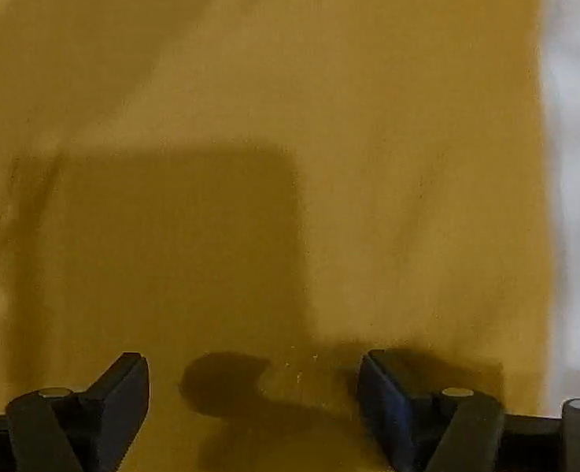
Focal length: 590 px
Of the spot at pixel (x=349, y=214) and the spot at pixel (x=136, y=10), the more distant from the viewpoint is the spot at pixel (x=136, y=10).
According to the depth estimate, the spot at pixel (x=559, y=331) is 13.8 centimetres from the camera.
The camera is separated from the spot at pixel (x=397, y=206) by 15.7 centimetres.
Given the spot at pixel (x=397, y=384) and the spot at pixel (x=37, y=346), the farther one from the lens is the spot at pixel (x=37, y=346).
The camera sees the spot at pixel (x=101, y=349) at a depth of 16.9 centimetres.
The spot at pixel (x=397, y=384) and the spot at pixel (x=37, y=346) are 12.1 centimetres apart.
